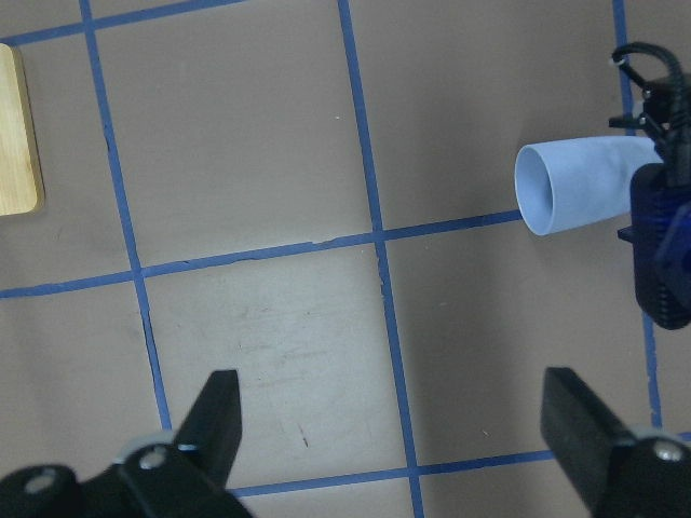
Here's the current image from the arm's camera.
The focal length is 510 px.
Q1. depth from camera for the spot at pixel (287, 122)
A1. About 472 mm

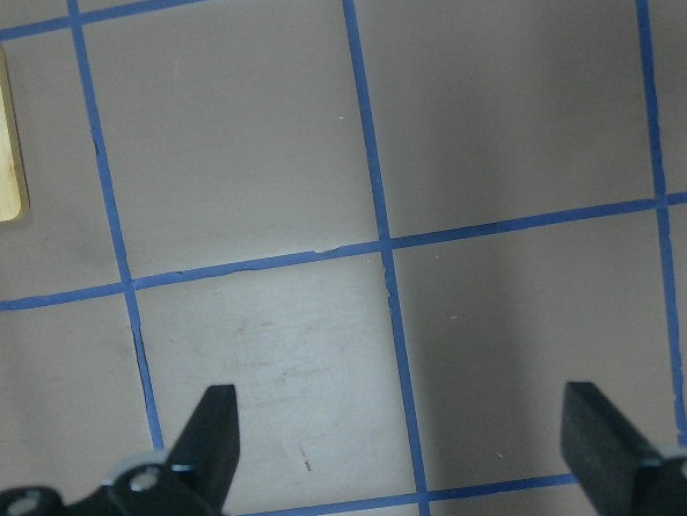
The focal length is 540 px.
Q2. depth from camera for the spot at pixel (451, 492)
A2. About 500 mm

